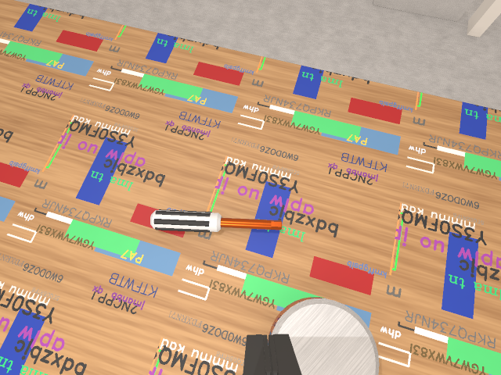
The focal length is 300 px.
Side offset from my fingertips to the screwdriver @ (x=205, y=222), in m? No need to be exact. Answer in a sentence.
=> Laterally, the screwdriver @ (x=205, y=222) lies away from the gripper tips by 0.05 m to the left.
I need to point straight at the spot at (x=113, y=194). How much left/right, how much up/down, in m? No need to be exact. Answer in a sentence.
=> Centering the claw on the spot at (x=113, y=194) means moving it 0.15 m to the left and 0.06 m up.
how much further forward from fingertips to the spot at (x=459, y=154)
(Unit: m) No need to be exact. Answer in a sentence.
=> To be level with the spot at (x=459, y=154), the gripper must still advance 0.17 m.
